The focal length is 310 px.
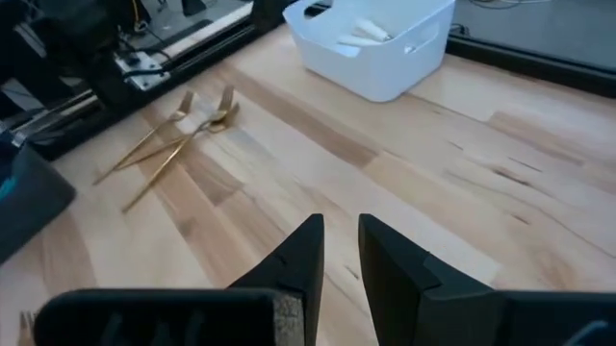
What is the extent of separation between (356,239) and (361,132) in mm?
138

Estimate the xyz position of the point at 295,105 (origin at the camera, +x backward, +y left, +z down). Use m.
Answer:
(-0.425, 0.023, -0.094)

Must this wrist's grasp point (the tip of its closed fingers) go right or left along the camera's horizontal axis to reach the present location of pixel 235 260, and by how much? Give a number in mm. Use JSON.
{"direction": "left", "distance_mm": 81}

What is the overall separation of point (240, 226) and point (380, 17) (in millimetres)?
371

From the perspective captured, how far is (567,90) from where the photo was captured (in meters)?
0.328

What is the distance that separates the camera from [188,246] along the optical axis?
12.17 inches

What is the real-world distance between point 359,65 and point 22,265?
0.440 meters

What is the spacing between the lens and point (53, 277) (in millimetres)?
324

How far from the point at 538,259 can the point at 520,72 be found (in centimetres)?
23.8

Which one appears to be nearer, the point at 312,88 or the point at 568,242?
the point at 568,242

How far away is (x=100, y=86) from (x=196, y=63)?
15.4cm

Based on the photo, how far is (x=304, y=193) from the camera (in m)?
0.319

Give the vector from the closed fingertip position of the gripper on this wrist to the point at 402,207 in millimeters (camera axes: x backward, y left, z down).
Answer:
(-174, -72, 11)

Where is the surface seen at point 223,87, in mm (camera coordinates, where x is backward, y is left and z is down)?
(-499, 141, -138)

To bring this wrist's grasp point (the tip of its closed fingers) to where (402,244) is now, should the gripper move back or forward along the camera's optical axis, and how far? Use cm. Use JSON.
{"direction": "back", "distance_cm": 2.9}

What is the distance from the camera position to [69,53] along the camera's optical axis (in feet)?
1.381

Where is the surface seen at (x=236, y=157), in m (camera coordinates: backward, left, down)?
(-0.381, 0.092, -0.021)

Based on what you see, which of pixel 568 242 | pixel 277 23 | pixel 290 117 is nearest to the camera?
pixel 568 242

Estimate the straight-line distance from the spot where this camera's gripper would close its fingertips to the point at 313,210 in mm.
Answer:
195

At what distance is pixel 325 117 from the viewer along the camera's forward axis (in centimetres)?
39.1

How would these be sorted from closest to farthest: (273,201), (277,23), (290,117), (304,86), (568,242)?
(568,242) → (273,201) → (290,117) → (304,86) → (277,23)

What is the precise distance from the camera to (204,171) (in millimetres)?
378

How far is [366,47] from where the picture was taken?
330 millimetres

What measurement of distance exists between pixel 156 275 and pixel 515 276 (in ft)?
1.000

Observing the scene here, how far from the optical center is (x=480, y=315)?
4.0 centimetres

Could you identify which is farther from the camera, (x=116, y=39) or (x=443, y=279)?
(x=116, y=39)

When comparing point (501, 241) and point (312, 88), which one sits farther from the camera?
point (312, 88)
